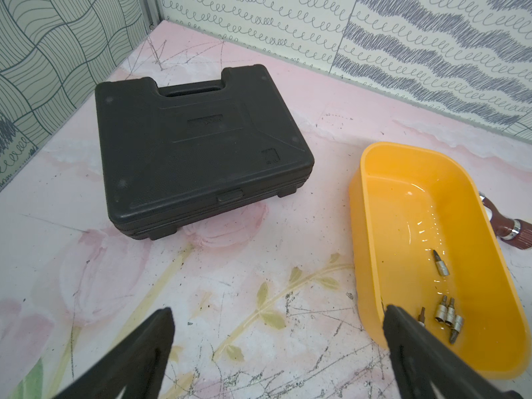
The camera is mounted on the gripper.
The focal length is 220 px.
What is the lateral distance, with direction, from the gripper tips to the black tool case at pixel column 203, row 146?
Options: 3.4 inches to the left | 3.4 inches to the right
3.4 inches to the left

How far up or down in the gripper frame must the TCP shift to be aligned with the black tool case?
0.7 inches up.

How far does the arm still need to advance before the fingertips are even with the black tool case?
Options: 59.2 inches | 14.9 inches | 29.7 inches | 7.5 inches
7.5 inches

